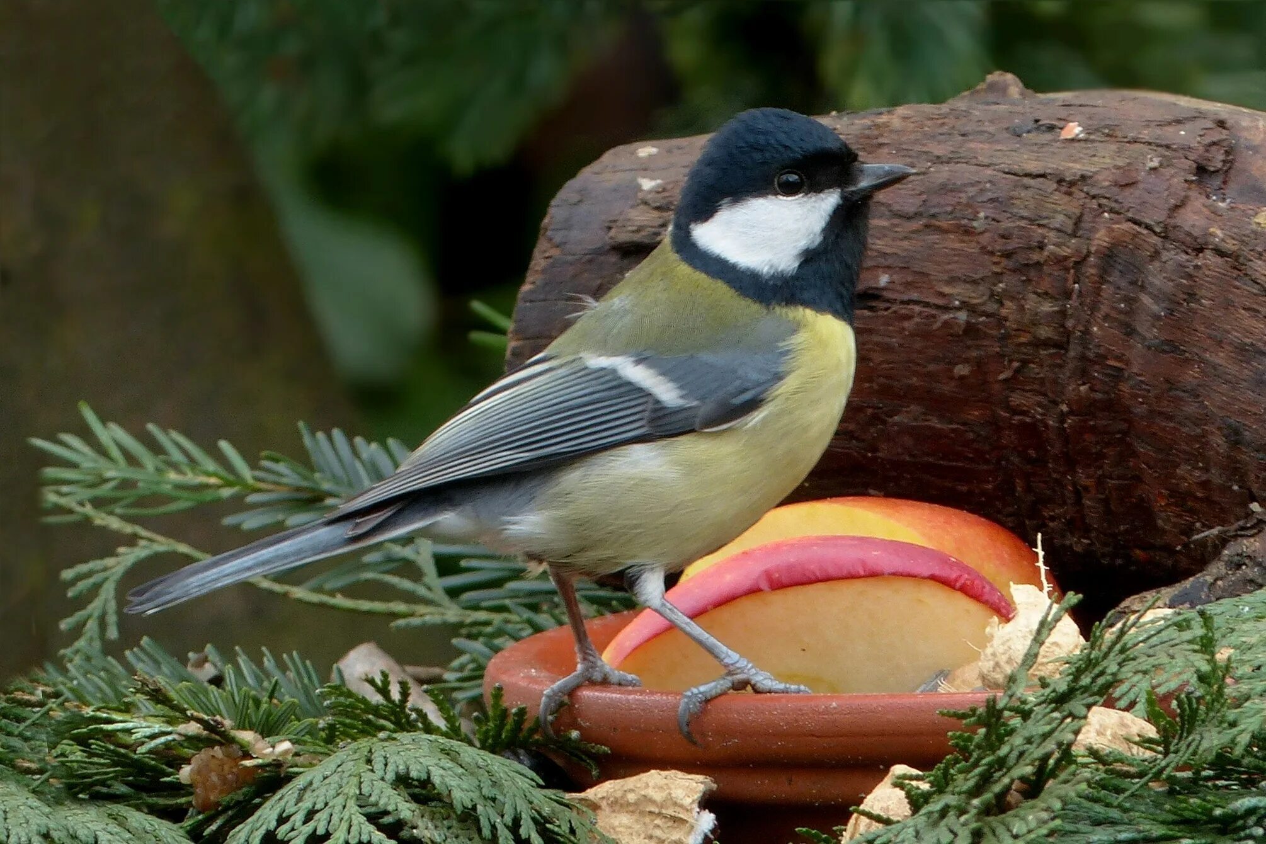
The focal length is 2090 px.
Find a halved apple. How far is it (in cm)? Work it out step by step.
Position in the image: (823, 616)
Edges: (610, 643), (1009, 601)
Size in pixels = sqrt((1009 - 610)^2 + (643 - 601)^2) = 401 px
Real size ≈ 6.1 cm
Distance = focal length * real size / size in pixels = 2090 * 6.1 / 401 = 31.8 cm
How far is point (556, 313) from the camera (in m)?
0.389
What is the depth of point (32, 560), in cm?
43.6
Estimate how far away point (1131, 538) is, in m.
0.358
